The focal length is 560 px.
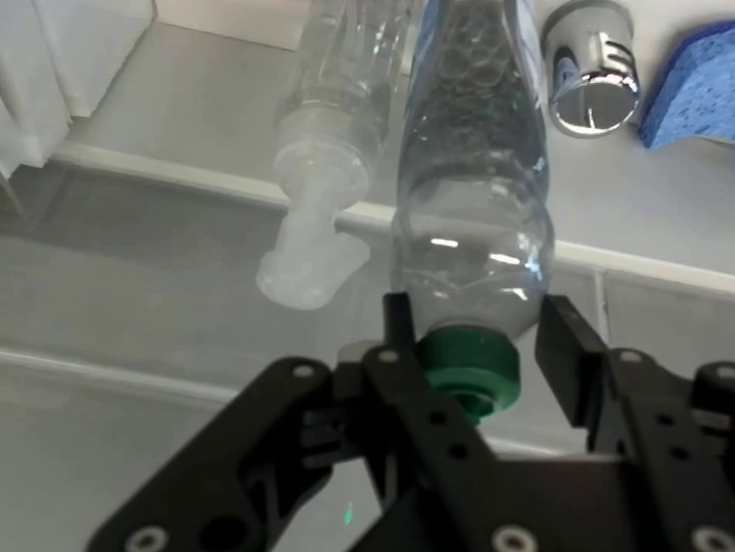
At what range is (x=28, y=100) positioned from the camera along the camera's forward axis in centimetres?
22.9

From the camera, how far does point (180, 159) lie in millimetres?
276

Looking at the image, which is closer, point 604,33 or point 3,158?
point 3,158

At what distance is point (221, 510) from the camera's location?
83mm

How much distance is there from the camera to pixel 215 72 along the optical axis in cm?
31.0

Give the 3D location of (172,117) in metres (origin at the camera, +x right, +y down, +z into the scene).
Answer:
(-0.100, -0.081, 0.289)

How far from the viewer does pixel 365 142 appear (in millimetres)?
211

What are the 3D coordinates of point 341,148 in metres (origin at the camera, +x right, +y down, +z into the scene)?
(-0.009, -0.046, 0.205)

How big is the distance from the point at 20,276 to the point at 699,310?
325mm

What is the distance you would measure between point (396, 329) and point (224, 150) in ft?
0.586

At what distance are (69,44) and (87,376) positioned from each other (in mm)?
142

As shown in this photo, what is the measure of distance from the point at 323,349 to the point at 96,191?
0.434ft

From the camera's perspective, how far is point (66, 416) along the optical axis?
8.69 inches

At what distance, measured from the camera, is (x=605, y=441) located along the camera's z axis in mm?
113

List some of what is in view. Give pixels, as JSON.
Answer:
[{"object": "clear pump bottle", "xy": [319, 185]}]

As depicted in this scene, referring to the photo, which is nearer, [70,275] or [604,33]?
[70,275]

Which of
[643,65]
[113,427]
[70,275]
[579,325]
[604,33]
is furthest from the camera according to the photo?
[643,65]

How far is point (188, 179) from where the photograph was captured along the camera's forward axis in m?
0.277
